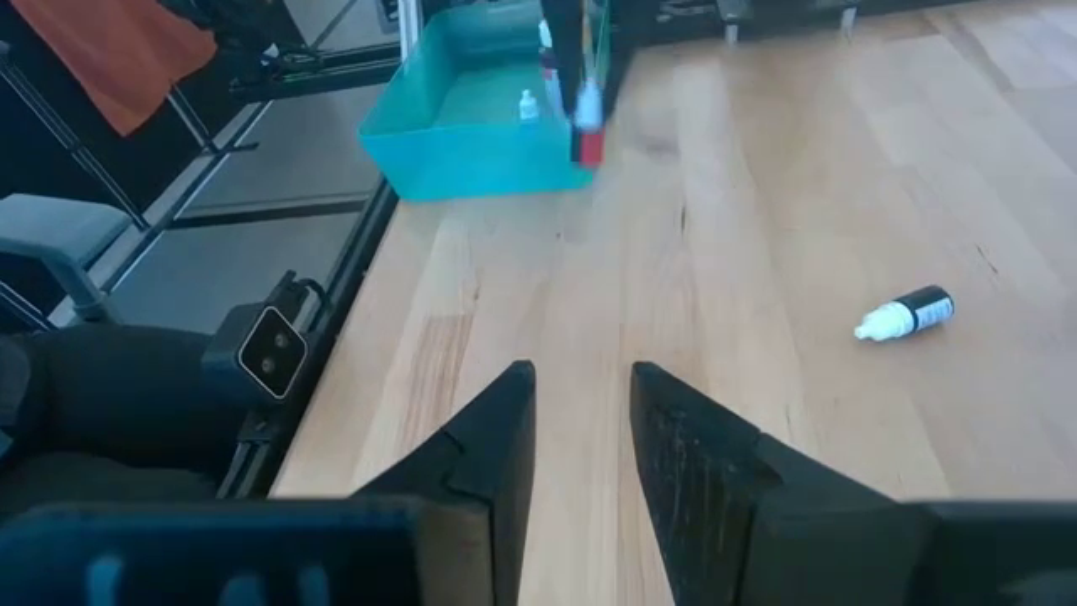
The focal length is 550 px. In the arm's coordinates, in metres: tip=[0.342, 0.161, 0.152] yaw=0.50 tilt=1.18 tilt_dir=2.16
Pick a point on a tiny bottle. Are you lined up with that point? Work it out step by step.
Tiny bottle: at (917, 310)
Going straight down, the gripper lands: below the image
Gap right in the image ~ 0.157 m
Gap up in the image ~ 0.129 m
Image right, in the arm's axes = (cos(yaw), sin(yaw)) = (cos(0.50), sin(0.50)) = (0.878, 0.479)
Image up, in the arm's axes = (-sin(yaw), cos(yaw)) = (-0.479, 0.878)
Move = gap right * image right + gap up * image up = 0.157 * (0.878, 0.479) + 0.129 * (-0.479, 0.878) = (0.076, 0.188) m
Goal = tip + move = (0.342, 0.161) + (0.076, 0.188) = (0.418, 0.349) m
Distance to move = sqrt(0.076**2 + 0.188**2) = 0.203 m
Lined up (within 0.02 m)? 0.203 >= 0.02, so no
